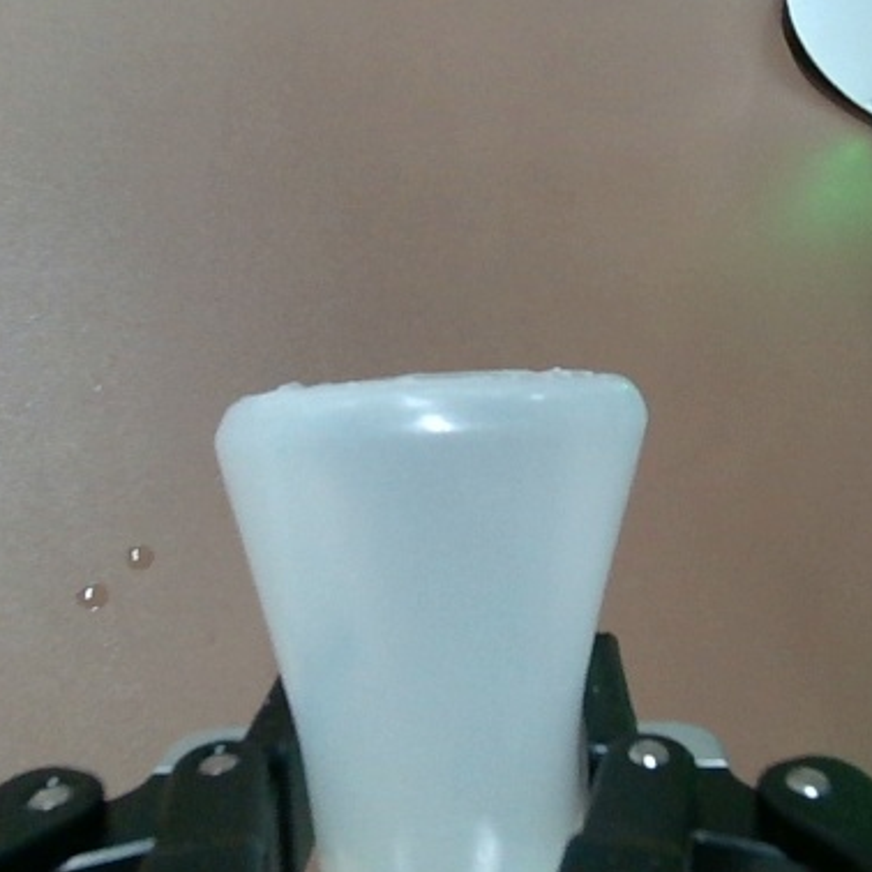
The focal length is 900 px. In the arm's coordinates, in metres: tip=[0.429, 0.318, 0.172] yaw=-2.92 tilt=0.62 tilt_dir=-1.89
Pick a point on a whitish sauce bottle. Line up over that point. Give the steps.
Whitish sauce bottle: at (432, 605)
Spot straight below the gripper: (456, 676)
Error right in the image ~ -0.016 m
Error up in the image ~ 0.007 m
Image right, in the arm's axes = (cos(yaw), sin(yaw)) = (cos(-2.92), sin(-2.92)) = (-0.976, -0.220)
Image up, in the arm's axes = (-sin(yaw), cos(yaw)) = (0.220, -0.976)
Move = error right * image right + error up * image up = -0.016 * (-0.976, -0.220) + 0.007 * (0.220, -0.976) = (0.017, -0.003) m
New position = tip + move = (0.429, 0.318) + (0.017, -0.003) = (0.446, 0.315) m
Distance to move = sqrt(0.017**2 + (-0.003)**2) = 0.017 m
Lined up before moving (within 0.02 m)? 0.017 < 0.02, so yes
